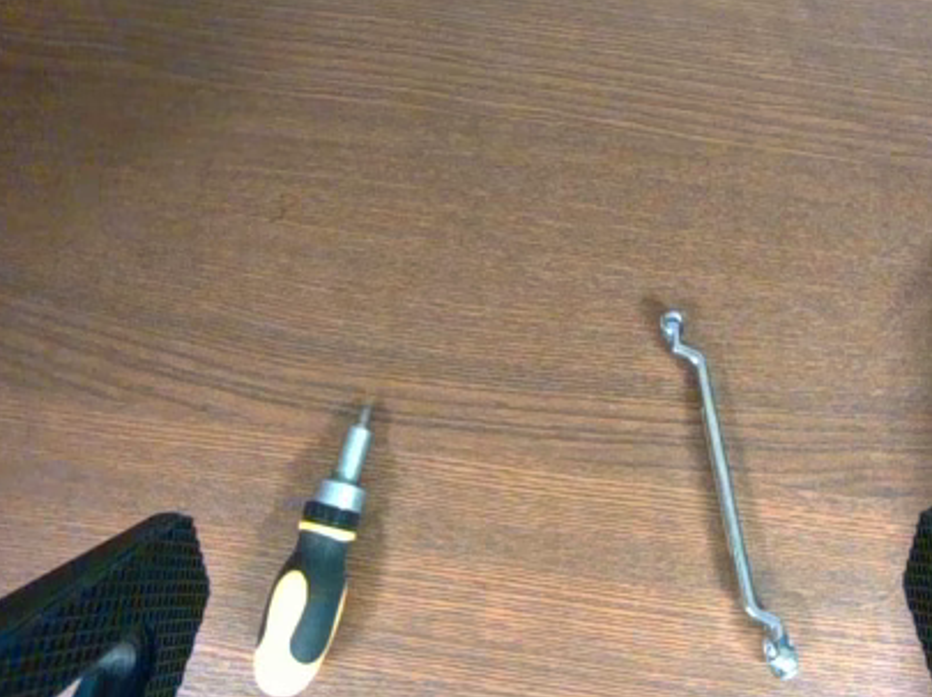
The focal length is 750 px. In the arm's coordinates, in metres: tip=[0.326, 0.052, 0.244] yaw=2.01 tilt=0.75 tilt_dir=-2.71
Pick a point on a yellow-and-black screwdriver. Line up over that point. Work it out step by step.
Yellow-and-black screwdriver: at (314, 585)
Spot straight below the gripper: (551, 525)
Gap right in the image ≈ -0.096 m
Gap up in the image ≈ -0.024 m
Image right, in the arm's axes = (cos(yaw), sin(yaw)) = (cos(2.01), sin(2.01)) = (-0.425, 0.905)
Image up, in the arm's axes = (-sin(yaw), cos(yaw)) = (-0.905, -0.425)
Move = gap right × image right + gap up × image up = -0.096 × (-0.425, 0.905) + (-0.024) × (-0.905, -0.425) = (0.063, -0.077) m
New position = tip + move = (0.326, 0.052) + (0.063, -0.077) = (0.389, -0.025) m
Length of the move = √(0.063² + (-0.077)²) = 0.099 m
Lined up before moving (within 0.02 m)? 0.099 ≥ 0.02, so no
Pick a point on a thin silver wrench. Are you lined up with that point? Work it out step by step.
Thin silver wrench: at (726, 491)
Spot straight below the gripper: (551, 525)
Gap right in the image ≈ 0.078 m
Gap up in the image ≈ 0.015 m
Image right, in the arm's axes = (cos(yaw), sin(yaw)) = (cos(2.01), sin(2.01)) = (-0.425, 0.905)
Image up, in the arm's axes = (-sin(yaw), cos(yaw)) = (-0.905, -0.425)
Move = gap right × image right + gap up × image up = 0.078 × (-0.425, 0.905) + 0.015 × (-0.905, -0.425) = (-0.047, 0.064) m
New position = tip + move = (0.326, 0.052) + (-0.047, 0.064) = (0.279, 0.116) m
Length of the move = √((-0.047)² + 0.064²) = 0.079 m
Lined up (within 0.02 m)? 0.079 ≥ 0.02, so no
